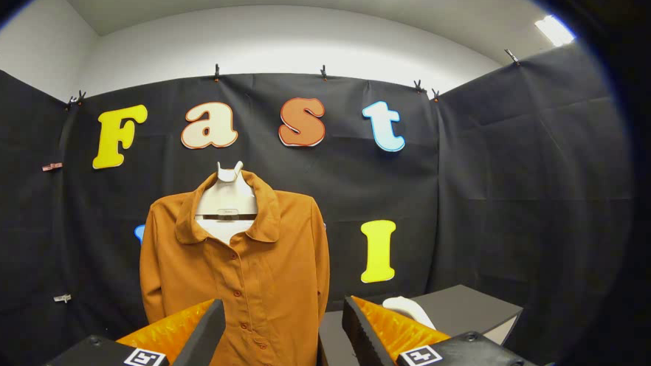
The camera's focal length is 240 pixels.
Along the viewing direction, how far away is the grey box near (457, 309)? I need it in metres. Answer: About 0.506 m from the camera.
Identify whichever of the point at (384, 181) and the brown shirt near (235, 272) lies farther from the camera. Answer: The point at (384, 181) sits farther back.
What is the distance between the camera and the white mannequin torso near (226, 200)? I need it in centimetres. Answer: Somewhere near 49.6 cm.
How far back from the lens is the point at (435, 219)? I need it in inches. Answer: Approximately 43.7 in.
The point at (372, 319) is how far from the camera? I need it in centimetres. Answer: Roughly 10.7 cm from the viewpoint.
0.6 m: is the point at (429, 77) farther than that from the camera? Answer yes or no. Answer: yes
